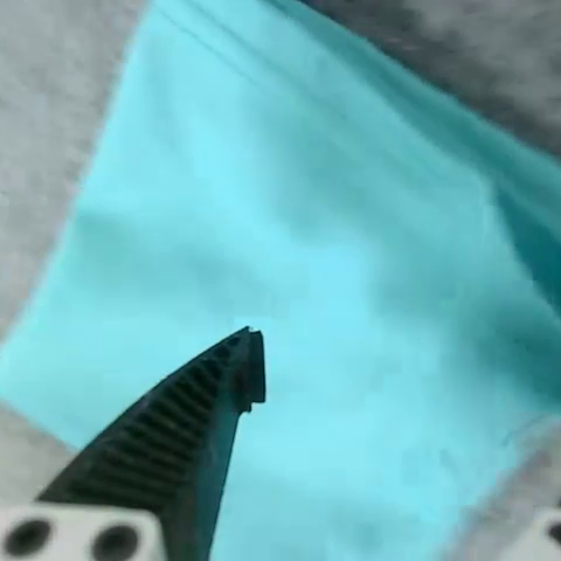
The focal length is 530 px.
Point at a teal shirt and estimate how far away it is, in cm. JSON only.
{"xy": [319, 269], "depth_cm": 17.1}
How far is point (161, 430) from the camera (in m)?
0.096
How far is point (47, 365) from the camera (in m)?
0.248
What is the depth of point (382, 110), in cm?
14.7
